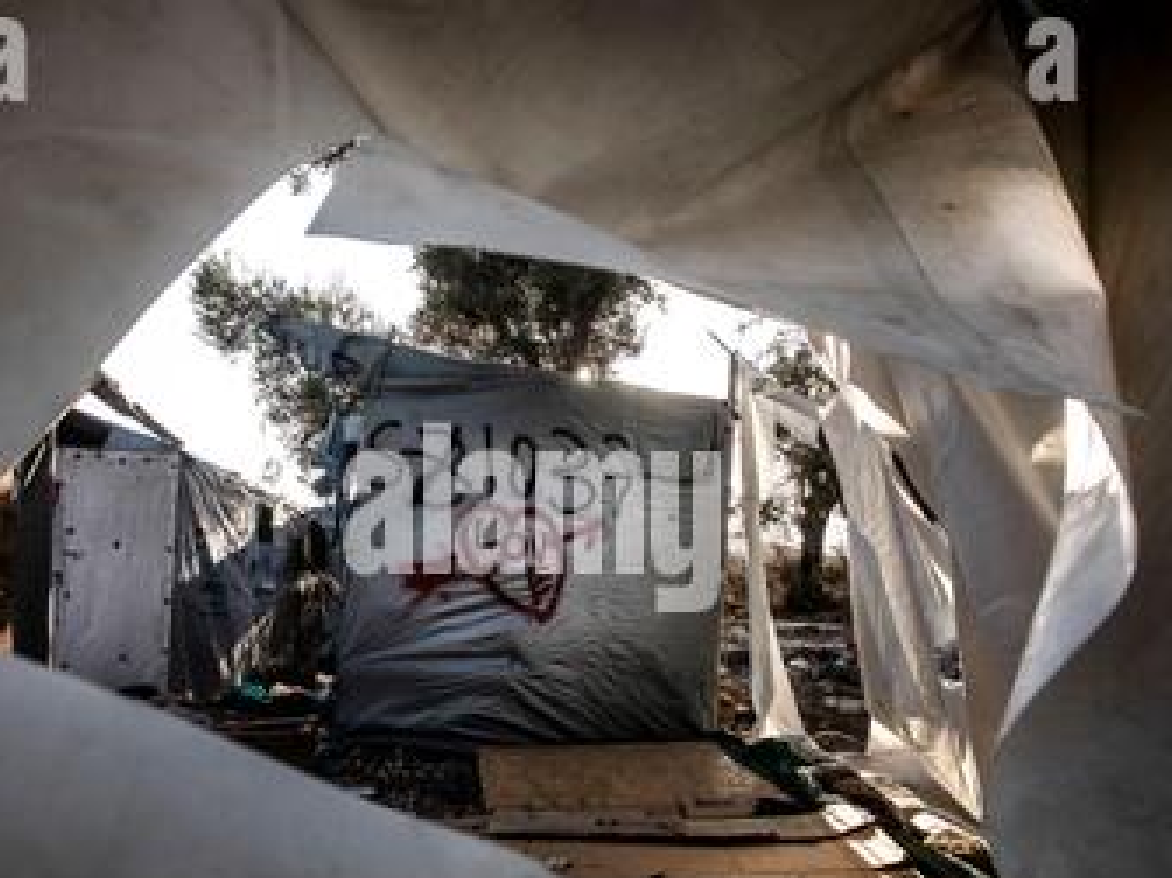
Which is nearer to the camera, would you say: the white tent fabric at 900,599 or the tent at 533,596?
The white tent fabric

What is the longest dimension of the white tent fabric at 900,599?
1.90m

